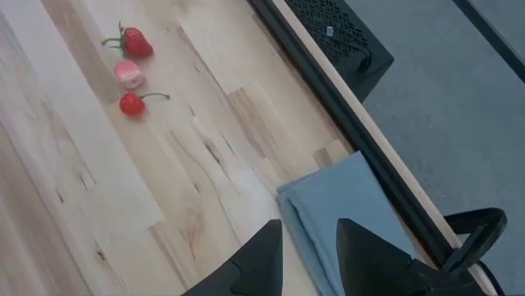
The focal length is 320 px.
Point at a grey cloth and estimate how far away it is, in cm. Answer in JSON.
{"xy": [338, 193], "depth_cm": 34.7}
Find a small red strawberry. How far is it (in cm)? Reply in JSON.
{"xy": [136, 48], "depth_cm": 36.5}
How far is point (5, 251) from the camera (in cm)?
31.2
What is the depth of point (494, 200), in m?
1.327
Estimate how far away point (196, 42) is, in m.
0.397
